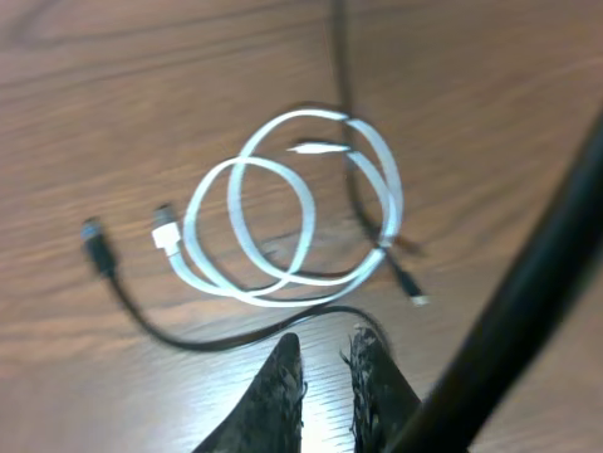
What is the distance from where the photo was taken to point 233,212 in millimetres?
303

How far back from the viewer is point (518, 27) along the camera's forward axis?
287mm

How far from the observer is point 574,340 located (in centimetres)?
29.0

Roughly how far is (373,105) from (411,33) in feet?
0.194

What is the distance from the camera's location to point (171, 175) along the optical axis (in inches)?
12.05

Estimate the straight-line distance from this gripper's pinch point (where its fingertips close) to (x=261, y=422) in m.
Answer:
0.033

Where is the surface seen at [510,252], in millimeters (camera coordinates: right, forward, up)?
(153, 291, -19)

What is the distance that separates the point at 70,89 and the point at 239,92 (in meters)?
0.127

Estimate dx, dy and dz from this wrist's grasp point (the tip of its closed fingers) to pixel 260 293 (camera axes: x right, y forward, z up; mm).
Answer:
(-33, 209, -15)

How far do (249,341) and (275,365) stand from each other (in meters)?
0.230

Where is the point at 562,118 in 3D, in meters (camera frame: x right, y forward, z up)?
(0.190, 0.286, 0.078)

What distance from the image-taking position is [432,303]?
296mm

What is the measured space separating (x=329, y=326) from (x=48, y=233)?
0.731 ft

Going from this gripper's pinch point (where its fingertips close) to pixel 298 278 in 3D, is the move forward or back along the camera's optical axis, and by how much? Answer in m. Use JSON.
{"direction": "forward", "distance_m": 0.205}

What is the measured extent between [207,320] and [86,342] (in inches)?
3.75

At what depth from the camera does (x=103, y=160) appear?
1.014 feet

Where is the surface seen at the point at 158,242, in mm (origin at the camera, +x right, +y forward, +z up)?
(-106, 307, -12)

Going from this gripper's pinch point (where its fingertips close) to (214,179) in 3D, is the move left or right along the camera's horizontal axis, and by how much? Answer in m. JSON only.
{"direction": "left", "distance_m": 0.068}

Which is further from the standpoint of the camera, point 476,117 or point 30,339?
point 30,339

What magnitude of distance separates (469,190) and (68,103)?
304 millimetres

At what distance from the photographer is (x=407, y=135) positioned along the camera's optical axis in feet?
0.964

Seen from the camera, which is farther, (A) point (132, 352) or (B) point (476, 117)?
(A) point (132, 352)

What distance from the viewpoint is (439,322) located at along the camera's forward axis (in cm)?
29.6

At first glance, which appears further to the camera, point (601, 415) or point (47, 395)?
point (47, 395)

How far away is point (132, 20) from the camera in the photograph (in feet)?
1.002
